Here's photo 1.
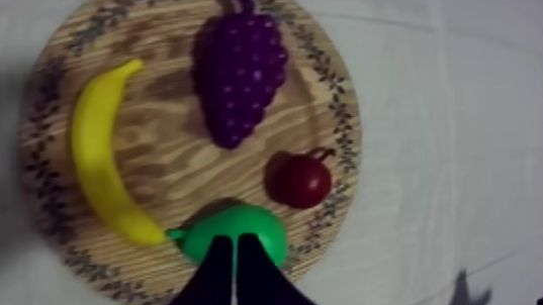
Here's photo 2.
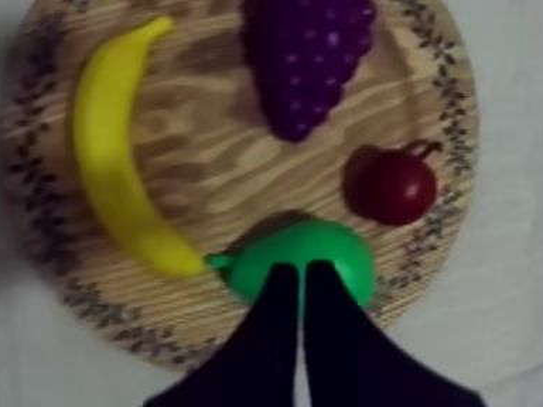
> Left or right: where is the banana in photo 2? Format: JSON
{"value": "left"}
